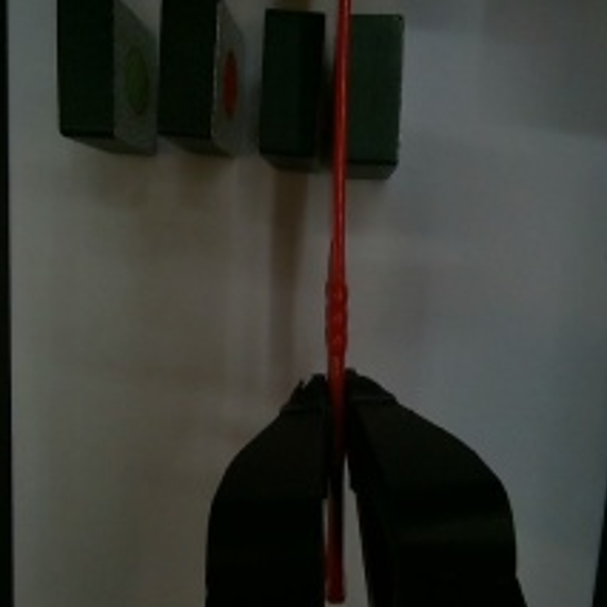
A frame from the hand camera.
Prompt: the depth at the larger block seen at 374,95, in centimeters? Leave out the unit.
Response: 15.1

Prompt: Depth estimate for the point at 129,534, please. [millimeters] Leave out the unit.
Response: 211

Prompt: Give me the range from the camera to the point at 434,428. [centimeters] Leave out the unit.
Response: 8.9

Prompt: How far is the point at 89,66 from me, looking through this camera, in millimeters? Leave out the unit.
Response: 160

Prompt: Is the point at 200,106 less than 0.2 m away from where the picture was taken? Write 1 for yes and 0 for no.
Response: 1

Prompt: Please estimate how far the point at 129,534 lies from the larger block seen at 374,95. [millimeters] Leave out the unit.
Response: 182

